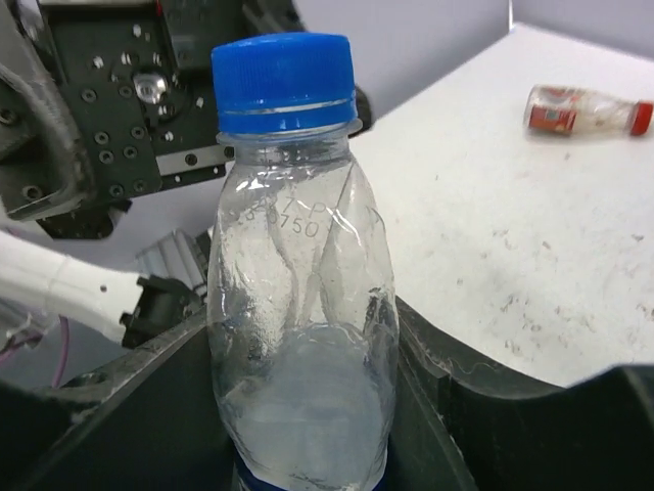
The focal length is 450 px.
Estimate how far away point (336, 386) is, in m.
0.088
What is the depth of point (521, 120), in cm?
67.0
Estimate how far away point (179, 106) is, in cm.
19.5
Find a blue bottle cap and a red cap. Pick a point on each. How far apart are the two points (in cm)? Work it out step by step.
Blue bottle cap: pixel (284, 77), depth ≈ 8.2 cm
Red cap: pixel (645, 106), depth ≈ 55.2 cm
Gap in the image plane ≈ 44.1 cm
Depth gap = 55.2 - 8.2 = 47.0 cm
Straight-line distance = √(gap in the image plane² + depth gap²) = √(44.1² + 47.0²) = 64.5 cm
